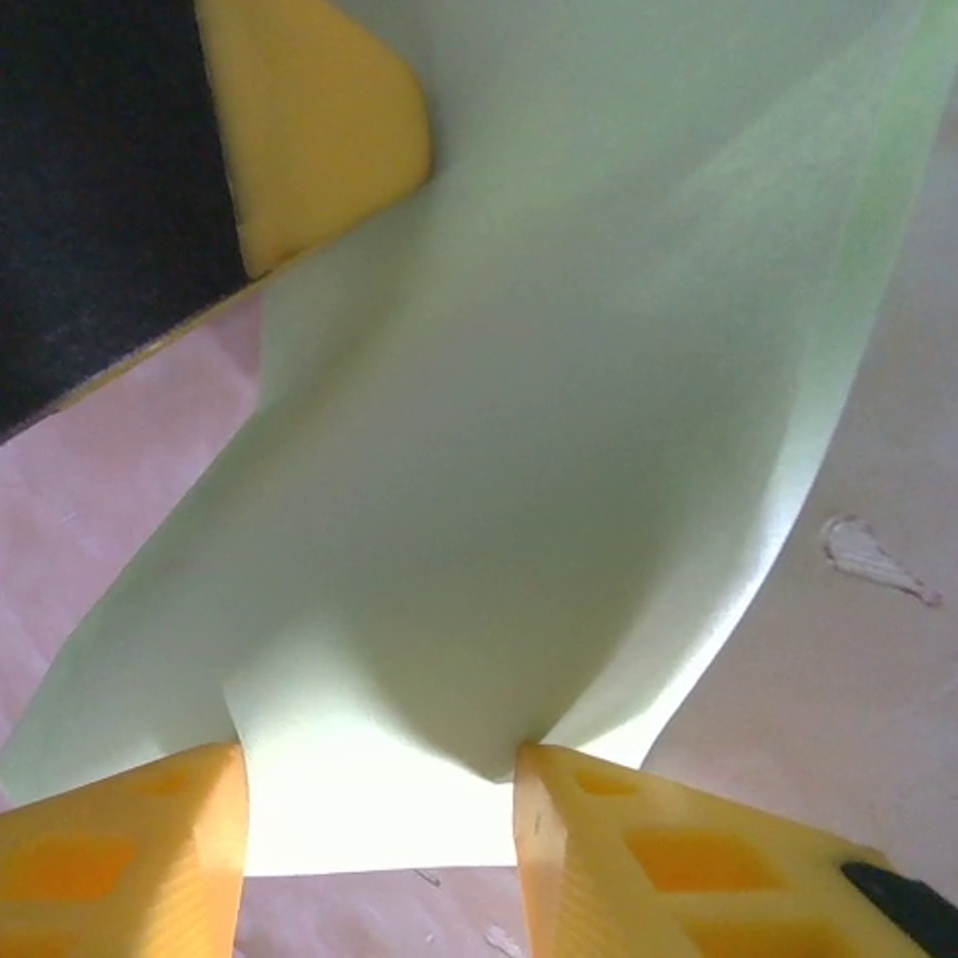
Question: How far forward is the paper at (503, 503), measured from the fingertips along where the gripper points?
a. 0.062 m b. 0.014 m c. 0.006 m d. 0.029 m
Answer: d.

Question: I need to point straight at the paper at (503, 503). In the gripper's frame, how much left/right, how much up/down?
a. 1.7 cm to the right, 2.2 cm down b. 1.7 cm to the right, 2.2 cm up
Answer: b.

